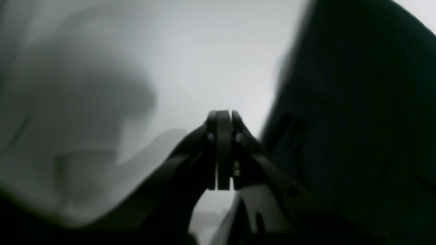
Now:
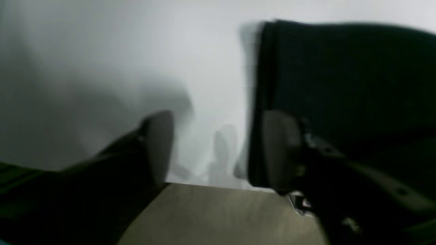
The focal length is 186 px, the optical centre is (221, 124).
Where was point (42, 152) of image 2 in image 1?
out of view
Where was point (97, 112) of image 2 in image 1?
[65, 135]
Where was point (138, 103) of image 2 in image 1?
[122, 139]
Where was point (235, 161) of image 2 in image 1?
[212, 230]
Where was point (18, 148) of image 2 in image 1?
out of view
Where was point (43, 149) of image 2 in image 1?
out of view
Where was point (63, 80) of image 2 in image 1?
[37, 88]
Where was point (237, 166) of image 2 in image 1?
[214, 236]
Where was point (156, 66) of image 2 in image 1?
[158, 107]
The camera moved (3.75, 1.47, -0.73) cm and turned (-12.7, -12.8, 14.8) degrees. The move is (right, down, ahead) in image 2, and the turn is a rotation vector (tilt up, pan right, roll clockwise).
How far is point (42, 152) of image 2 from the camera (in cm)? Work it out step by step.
Match in image 1: out of view, so can't triangulate
Depth by eye ≈ 23.1 cm
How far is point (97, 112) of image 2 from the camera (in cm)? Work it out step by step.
Match in image 1: (65, 135)
Lens distortion: small
With the camera's turn undone = (65, 135) rotated by (12.7, 12.8, -14.8) degrees = (128, 124)
Parallax in x = 128 − 97 = 31 px
Pixels from centre = 128 − 221 = -93 px
Depth = (focal length × move right − pixels from centre × move ahead) / parallax = (186 × 3.75 − (-93) × (-0.73)) / 31 = (697.5 − 67.89) / 31 = 629.61 / 31 = 20.3 cm
